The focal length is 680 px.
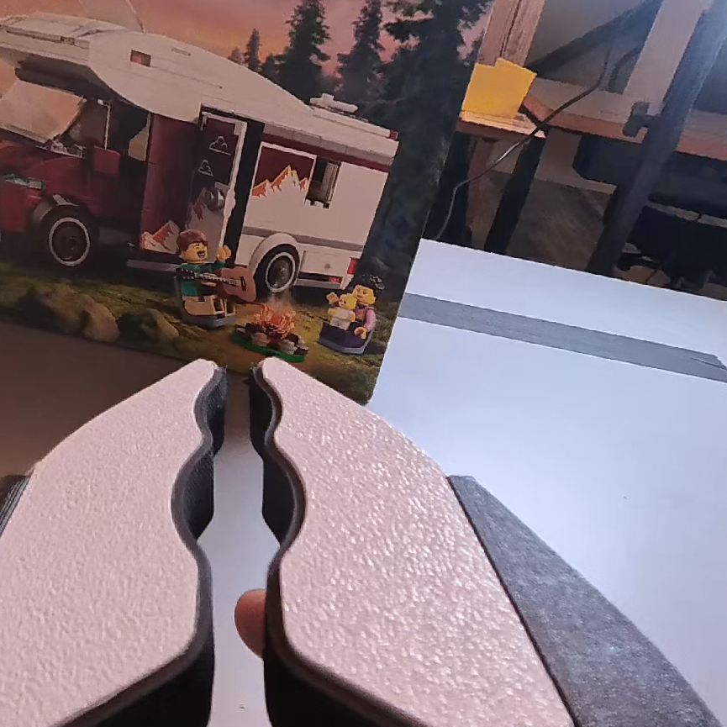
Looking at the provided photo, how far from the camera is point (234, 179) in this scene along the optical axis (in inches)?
12.72

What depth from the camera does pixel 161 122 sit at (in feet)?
1.018

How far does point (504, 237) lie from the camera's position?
219.4 cm

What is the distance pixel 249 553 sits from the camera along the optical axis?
261 mm

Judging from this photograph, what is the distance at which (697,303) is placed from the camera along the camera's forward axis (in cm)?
67.8

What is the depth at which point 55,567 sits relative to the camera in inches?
2.91

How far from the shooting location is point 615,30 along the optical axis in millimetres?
3389

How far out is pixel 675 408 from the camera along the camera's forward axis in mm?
475

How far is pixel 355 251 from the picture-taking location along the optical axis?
1.123 ft

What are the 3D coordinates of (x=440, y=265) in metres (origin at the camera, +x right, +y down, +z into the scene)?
(0.058, -0.083, 0.617)

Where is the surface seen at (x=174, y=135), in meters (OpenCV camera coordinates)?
(-0.091, -0.106, 0.313)
